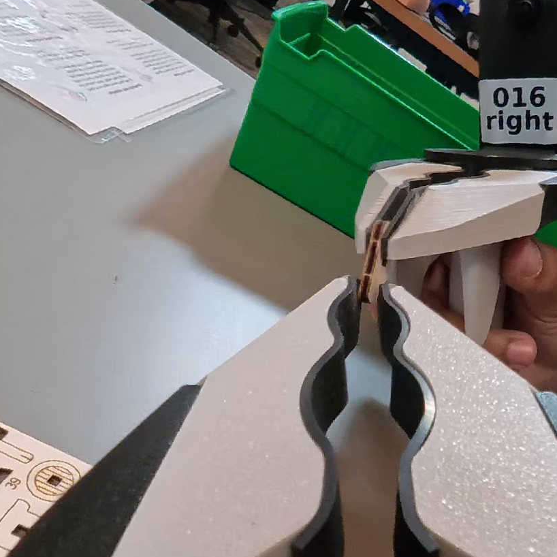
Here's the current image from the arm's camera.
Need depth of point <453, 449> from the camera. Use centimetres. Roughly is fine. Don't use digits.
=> Eight centimetres.
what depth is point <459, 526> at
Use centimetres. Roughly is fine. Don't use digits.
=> Seven centimetres.
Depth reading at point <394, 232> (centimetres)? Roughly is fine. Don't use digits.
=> Fourteen centimetres.
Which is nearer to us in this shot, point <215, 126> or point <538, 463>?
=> Point <538, 463>.
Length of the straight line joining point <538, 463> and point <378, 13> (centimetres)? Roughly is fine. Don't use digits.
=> One hundred seventy-seven centimetres.
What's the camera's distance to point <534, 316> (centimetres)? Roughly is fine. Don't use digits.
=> Twenty-four centimetres.
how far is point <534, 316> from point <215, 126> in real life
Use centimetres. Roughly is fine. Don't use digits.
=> Thirty centimetres.
